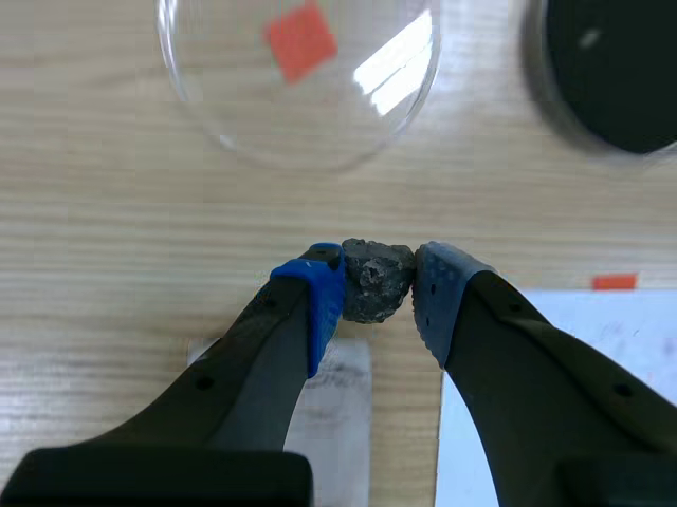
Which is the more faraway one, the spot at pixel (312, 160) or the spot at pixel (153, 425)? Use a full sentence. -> Out of the spot at pixel (312, 160) and the spot at pixel (153, 425), the one further from the camera is the spot at pixel (312, 160).
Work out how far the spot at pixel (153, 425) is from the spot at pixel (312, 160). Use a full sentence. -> The vector from the spot at pixel (153, 425) to the spot at pixel (312, 160) has a length of 0.106 m.
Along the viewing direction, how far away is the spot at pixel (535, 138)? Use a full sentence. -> The depth of the spot at pixel (535, 138) is 0.160 m.
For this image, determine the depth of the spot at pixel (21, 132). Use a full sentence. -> By my estimate, the spot at pixel (21, 132) is 0.138 m from the camera.
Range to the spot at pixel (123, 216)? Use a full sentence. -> Seen from the camera, the spot at pixel (123, 216) lies at a depth of 0.144 m.
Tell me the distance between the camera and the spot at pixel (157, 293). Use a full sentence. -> From the lens, the spot at pixel (157, 293) is about 0.149 m away.
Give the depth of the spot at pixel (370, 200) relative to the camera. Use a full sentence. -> The distance from the camera to the spot at pixel (370, 200) is 0.154 m.
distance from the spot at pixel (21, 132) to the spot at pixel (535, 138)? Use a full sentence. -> A string stretched from the spot at pixel (21, 132) to the spot at pixel (535, 138) would measure 0.183 m.
